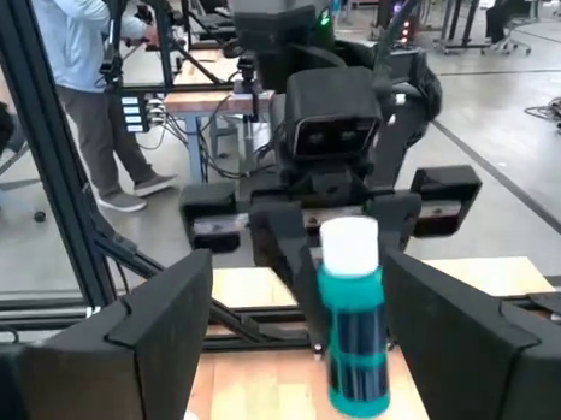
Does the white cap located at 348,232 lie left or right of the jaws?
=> Right
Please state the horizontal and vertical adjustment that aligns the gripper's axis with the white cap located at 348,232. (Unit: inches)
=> Right 1.1 inches, down 0.9 inches
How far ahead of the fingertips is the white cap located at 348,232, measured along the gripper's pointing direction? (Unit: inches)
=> 2.8 inches
